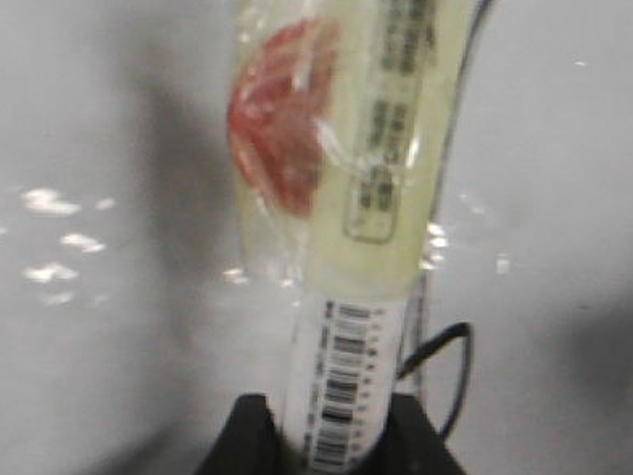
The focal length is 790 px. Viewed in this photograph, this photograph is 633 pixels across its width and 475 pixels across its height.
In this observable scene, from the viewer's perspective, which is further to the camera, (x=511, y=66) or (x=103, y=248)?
(x=511, y=66)

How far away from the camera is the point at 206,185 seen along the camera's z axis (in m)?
0.134

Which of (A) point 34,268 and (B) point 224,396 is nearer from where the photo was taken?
(A) point 34,268

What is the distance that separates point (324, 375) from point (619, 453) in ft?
0.506

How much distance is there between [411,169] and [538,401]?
0.398 feet

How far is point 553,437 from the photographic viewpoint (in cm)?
20.2

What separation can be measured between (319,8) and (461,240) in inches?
3.33

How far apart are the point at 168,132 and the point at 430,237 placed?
0.064 meters

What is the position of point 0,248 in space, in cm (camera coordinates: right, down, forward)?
(-4.6, 0.2, 11.6)

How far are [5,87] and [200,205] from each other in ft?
0.117

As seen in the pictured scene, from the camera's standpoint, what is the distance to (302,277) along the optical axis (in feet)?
0.356

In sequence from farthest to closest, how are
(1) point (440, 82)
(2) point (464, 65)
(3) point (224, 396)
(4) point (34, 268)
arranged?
(2) point (464, 65), (3) point (224, 396), (4) point (34, 268), (1) point (440, 82)

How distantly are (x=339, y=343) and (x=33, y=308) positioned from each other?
5.0cm

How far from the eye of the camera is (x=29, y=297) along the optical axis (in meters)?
0.119

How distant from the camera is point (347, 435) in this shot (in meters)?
0.100

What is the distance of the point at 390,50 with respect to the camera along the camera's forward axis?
9.2 cm

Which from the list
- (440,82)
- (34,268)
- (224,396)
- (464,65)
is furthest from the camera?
(464,65)

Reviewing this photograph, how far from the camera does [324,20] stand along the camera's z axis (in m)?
0.099

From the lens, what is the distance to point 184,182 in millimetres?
132

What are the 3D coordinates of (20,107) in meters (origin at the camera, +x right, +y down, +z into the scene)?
(-0.043, -0.019, 0.115)

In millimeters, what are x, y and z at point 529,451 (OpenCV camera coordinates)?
(53, 53, 197)

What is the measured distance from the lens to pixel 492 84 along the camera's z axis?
0.567ft

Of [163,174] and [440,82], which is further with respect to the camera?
[163,174]
